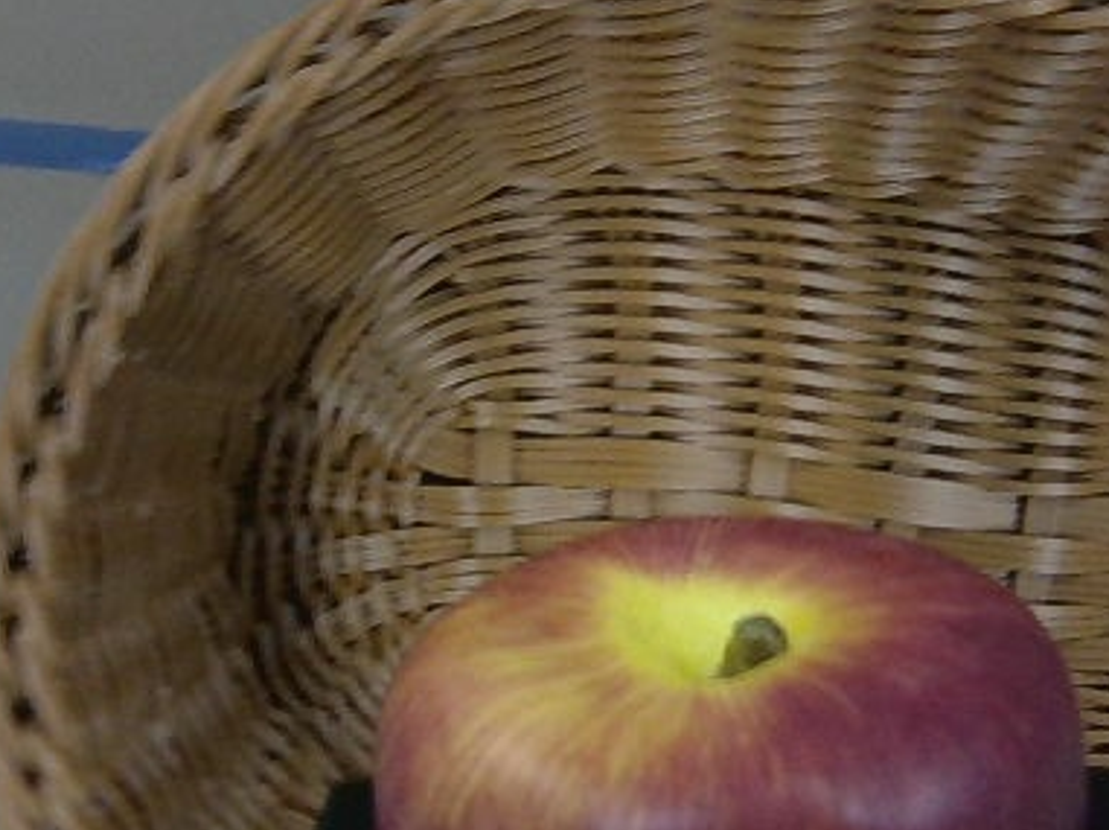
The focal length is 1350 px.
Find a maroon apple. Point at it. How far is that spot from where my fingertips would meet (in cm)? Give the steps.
Where the fingertips would meet: at (719, 828), depth ~ 16.0 cm
Maroon apple: at (726, 779), depth ~ 10.9 cm
Forward = object depth - fingertip depth = 10.9 - 16.0 = -5.1 cm
Right of the fingertips ~ -0.3 cm
Down from the fingertips ~ -2.2 cm
Total distance = sqrt(forward**2 + right**2 + down**2) = sqrt((-5.1)**2 + (-0.3)**2 + (-2.2)**2) = 5.6 cm
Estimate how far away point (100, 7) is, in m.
0.294
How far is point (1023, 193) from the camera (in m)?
0.311
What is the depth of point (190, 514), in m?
0.273
